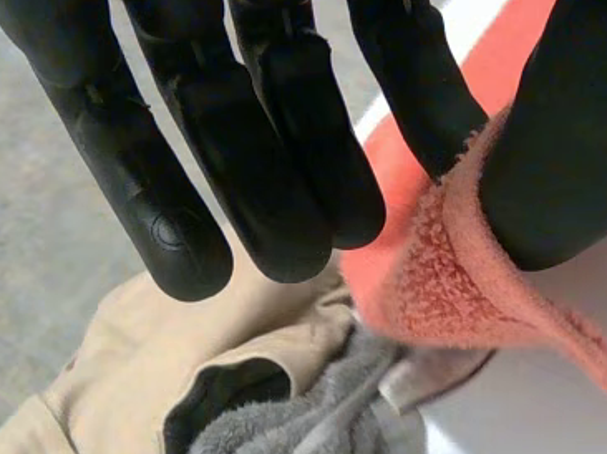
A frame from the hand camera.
Operator: Which one is deeper in the image, point (365, 453) or point (297, 292)?
Robot: Point (297, 292) is the farther one.
Operator: What's the distance between point (365, 453) and point (304, 325)?
Robot: Straight line: 97 mm.
Operator: From where this photo was taken, how far away is point (68, 433)?
Robot: Looks like 347 mm.
Operator: How far from point (291, 360) is point (82, 451)?
Robot: Straight line: 128 mm.
Operator: Compare the depth of point (304, 325) and point (364, 403); which is closer to the camera?
Robot: Closer: point (364, 403)
Operator: How much is the distance from point (364, 403) to point (297, 292)?
Robot: About 108 mm.
Operator: What's the range from the camera to point (82, 451)?
Robot: Roughly 336 mm from the viewpoint.
